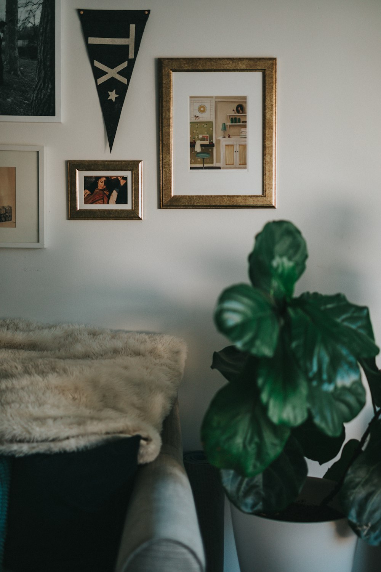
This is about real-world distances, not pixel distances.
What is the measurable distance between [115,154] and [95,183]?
0.45 feet

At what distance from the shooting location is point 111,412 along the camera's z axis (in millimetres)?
1016

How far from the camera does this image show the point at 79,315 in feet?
5.24

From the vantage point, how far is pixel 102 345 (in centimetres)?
137

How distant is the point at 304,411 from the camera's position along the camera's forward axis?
75cm

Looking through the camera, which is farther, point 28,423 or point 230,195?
point 230,195

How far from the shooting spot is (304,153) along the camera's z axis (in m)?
1.56

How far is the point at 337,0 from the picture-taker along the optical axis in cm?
154

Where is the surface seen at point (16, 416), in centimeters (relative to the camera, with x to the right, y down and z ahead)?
(-41, 31, 96)

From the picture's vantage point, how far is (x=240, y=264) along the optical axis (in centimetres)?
158

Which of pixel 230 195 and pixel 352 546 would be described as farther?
pixel 230 195

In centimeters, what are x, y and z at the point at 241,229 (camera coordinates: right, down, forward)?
(20, -22, 157)

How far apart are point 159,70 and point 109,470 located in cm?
137

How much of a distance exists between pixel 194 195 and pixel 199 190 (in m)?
0.03

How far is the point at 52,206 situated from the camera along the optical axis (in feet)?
5.16

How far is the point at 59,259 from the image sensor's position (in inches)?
62.3

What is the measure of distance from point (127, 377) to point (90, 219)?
68 centimetres

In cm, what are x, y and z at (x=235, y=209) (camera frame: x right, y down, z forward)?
(17, -29, 157)

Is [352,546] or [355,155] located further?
[355,155]

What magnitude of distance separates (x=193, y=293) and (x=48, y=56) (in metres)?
1.05

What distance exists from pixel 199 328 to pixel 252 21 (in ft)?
3.87
